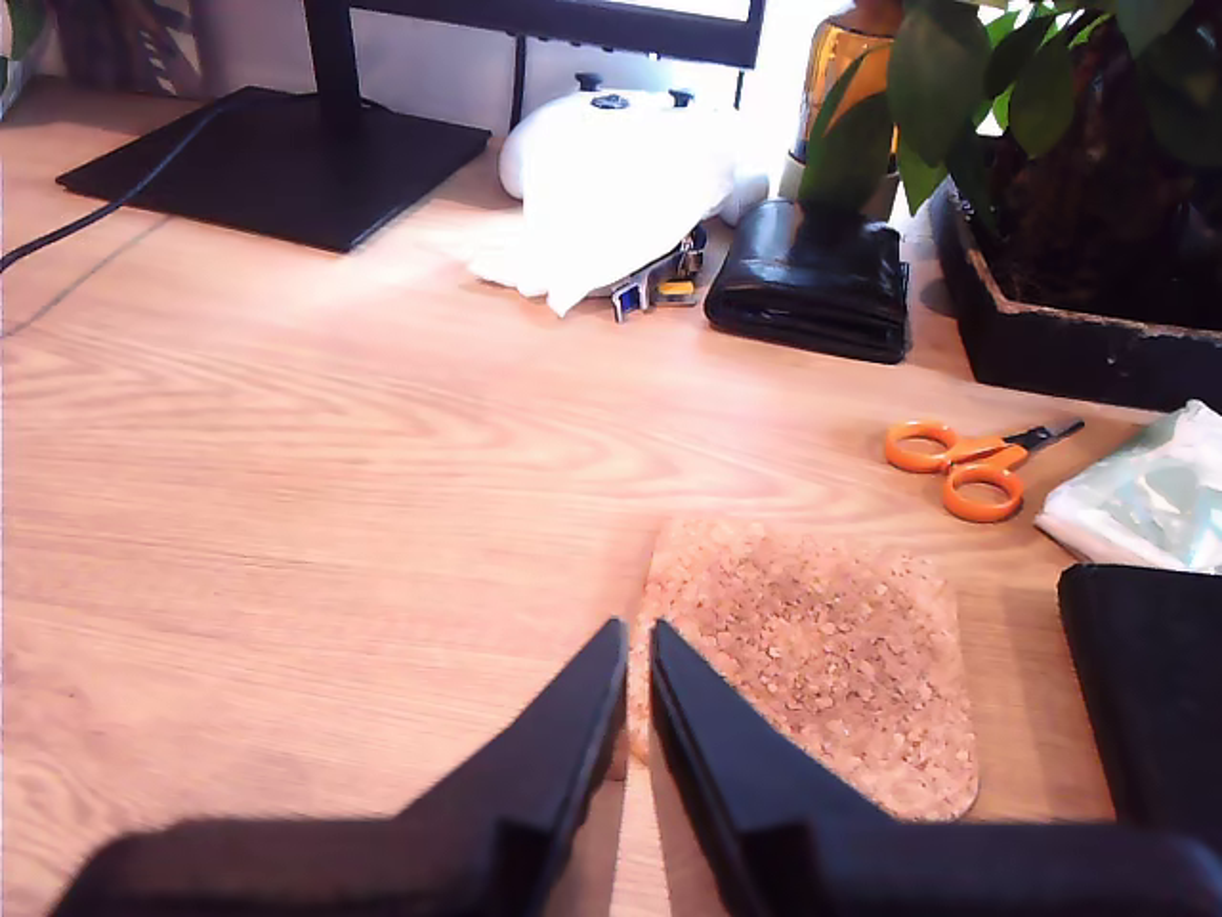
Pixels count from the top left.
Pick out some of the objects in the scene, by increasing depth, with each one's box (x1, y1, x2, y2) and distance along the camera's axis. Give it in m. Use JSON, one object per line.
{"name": "black wallet", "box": [1060, 565, 1222, 856], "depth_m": 0.247}
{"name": "cork trivet", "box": [628, 518, 978, 821], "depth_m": 0.261}
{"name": "orange scissors", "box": [886, 418, 1085, 523], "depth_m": 0.344}
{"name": "potted plant", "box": [802, 0, 1222, 409], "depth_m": 0.397}
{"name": "black wallet", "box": [705, 201, 909, 363], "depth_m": 0.409}
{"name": "white tissue", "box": [470, 109, 739, 317], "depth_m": 0.426}
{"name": "white game controller", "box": [498, 73, 768, 225], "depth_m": 0.442}
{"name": "black monitor stand", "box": [57, 0, 491, 252], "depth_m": 0.512}

